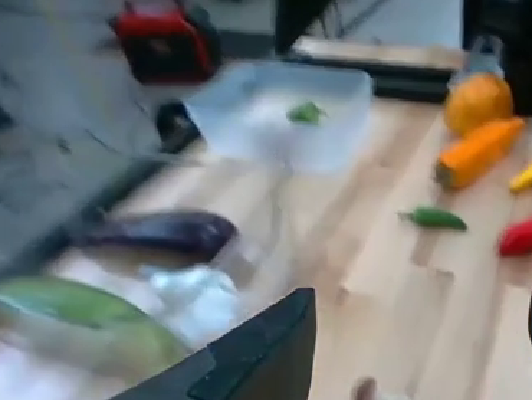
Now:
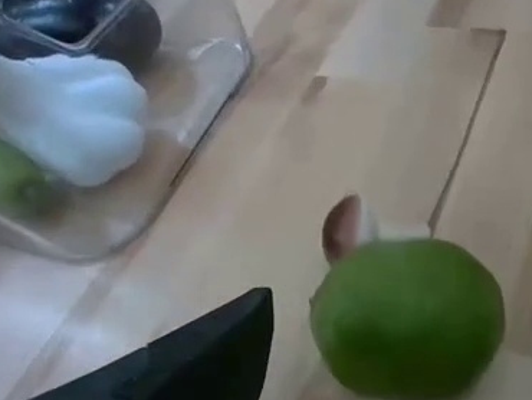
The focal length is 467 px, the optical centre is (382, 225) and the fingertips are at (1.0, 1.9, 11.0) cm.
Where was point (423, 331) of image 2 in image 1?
out of view
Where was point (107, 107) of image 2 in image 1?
[221, 307]
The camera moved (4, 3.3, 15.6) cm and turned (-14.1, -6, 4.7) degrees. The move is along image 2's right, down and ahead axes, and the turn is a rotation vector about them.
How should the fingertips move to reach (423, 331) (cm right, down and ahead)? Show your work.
In image 1: out of view, so can't triangulate
Estimated depth ≈ 11.2 cm
Right of the camera = (x - centre x) · depth / focal length = (423 - 382) · 11.2 / 467 = 1.0 cm
Down from the camera = (y - centre y) · depth / focal length = (331 - 225) · 11.2 / 467 = 2.5 cm
From the fingertips = (right, down, depth) - fingertips = (1.0, 2.5, 11.2) - (1.0, 1.9, 11.0) = (0.0, 0.6, 0.2) cm
Between the fingers? yes
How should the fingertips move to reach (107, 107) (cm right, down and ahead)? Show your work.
In image 1: (221, 307)
Lens distortion: small
Corrected for the turn = (221, 307) rotated by (14.1, 6, -4.7) degrees = (278, 201)
Shift in x = 278 - 107 = 171 px
Pixels from centre = 278 - 382 = -104 px
Depth = (focal length · move right - pixels from centre · move ahead) / shift = (467 · 4 - (-104) · 15.6) / 171 = (1868 - (-1622.4)) / 171 = 3490.4 / 171 = 20.4 cm
Right of the camera ≈ -12.2 cm
Down from the camera ≈ -5.2 cm
From the fingertips = (right, down, depth) - fingertips = (-12.2, -5.2, 20.4) - (1.0, 1.9, 11.0) = (-13.2, -7.1, 9.4) cm
Between the fingers? no
